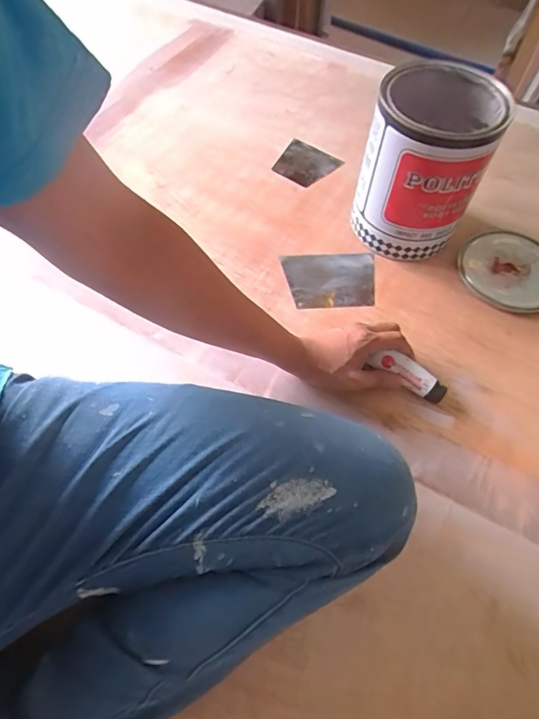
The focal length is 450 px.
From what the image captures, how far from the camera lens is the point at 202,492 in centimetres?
34.0

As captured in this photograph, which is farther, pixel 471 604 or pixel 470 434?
pixel 470 434

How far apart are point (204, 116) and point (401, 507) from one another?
770 millimetres

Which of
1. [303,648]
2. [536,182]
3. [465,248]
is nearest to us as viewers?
[303,648]

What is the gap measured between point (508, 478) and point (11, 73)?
1.887 ft

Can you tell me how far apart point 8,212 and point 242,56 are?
0.84 m

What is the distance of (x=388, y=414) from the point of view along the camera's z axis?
55.5 centimetres

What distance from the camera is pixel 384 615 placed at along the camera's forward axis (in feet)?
1.46

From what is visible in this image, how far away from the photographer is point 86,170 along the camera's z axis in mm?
340

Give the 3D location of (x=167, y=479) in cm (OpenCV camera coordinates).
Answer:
(-7.8, 9.2, 34.7)

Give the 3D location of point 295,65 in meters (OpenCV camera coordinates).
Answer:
(0.055, -0.620, 0.954)

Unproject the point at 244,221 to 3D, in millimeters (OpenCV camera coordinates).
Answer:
(-39, -218, 714)

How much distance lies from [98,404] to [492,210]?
2.224 ft

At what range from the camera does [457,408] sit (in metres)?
0.56

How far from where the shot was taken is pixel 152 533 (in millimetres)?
339

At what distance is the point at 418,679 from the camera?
423 mm

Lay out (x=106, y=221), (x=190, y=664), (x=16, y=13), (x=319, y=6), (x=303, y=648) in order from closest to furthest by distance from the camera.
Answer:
(x=16, y=13) → (x=190, y=664) → (x=106, y=221) → (x=303, y=648) → (x=319, y=6)

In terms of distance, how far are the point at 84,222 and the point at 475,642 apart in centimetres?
52.3

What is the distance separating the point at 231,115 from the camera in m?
0.87

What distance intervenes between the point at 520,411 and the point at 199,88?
0.81 meters

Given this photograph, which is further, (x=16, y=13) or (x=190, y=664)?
(x=190, y=664)

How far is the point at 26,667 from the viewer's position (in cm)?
38.1
